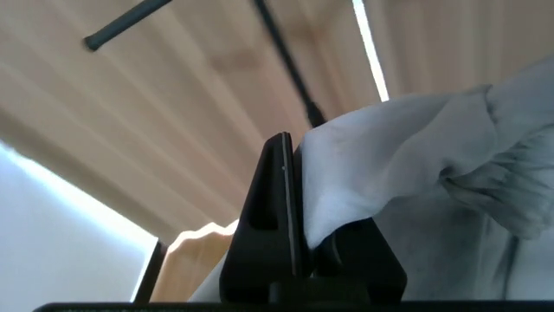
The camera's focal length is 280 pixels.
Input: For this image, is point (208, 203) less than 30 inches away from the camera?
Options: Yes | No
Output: No
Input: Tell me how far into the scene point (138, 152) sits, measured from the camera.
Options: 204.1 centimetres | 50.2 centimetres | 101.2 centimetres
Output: 101.2 centimetres
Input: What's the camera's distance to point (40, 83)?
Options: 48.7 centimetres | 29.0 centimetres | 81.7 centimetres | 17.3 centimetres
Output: 81.7 centimetres
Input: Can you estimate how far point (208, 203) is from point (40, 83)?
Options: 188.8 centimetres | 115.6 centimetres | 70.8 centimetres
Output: 70.8 centimetres
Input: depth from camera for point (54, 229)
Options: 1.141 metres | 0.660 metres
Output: 1.141 metres
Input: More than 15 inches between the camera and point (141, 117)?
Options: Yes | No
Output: Yes
